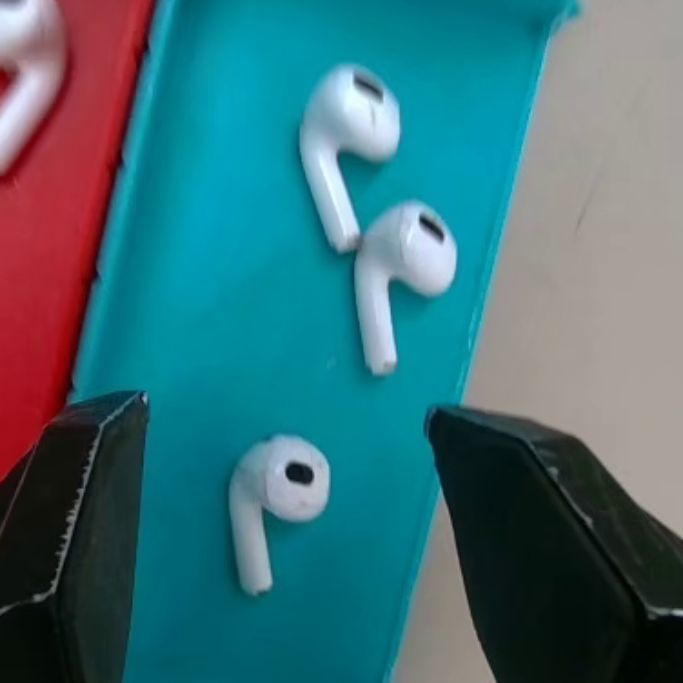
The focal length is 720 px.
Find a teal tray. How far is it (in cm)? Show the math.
Pixel: (215, 217)
Edges: (103, 254), (473, 353)
Apparent span = sqrt((473 - 103)^2 + (353 - 254)^2) = 383 px
True span ≈ 7.4 cm
Depth = focal length * true span / apparent span = 720 * 7.4 / 383 = 13.9 cm
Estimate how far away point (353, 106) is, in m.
0.13
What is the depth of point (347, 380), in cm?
13.8
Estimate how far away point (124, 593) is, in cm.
8.3
